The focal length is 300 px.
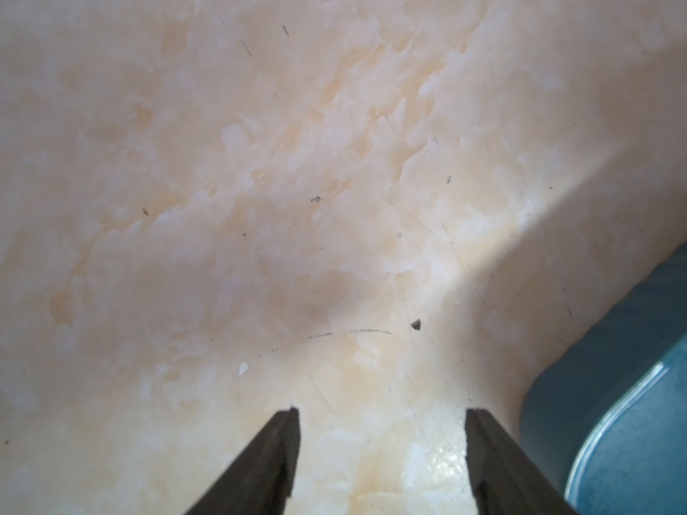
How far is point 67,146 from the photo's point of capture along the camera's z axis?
19.2cm

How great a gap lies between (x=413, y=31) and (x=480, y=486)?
0.666 ft

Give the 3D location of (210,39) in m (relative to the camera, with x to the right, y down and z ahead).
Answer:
(-0.076, -0.119, 0.183)

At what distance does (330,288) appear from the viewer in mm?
171

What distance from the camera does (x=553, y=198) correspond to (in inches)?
6.17

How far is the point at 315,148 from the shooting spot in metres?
0.174

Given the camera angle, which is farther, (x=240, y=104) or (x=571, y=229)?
(x=240, y=104)

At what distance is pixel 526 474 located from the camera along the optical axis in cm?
6.2

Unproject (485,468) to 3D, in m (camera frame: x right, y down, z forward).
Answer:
(0.037, 0.052, 0.074)

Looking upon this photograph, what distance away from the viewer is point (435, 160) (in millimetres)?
165

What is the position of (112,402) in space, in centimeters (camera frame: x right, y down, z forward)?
(-13.0, 7.7, 18.5)

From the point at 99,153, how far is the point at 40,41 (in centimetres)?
7.2

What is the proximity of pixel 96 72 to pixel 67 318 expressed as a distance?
0.441ft

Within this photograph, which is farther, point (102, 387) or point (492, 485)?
point (102, 387)

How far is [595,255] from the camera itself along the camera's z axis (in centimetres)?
15.3

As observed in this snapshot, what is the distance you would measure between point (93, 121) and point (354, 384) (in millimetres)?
208

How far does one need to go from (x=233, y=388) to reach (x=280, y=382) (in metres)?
0.027

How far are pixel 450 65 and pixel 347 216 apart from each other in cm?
10.1

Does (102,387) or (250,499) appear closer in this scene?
(250,499)

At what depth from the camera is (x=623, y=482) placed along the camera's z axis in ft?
0.479

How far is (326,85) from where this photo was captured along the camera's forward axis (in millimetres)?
174
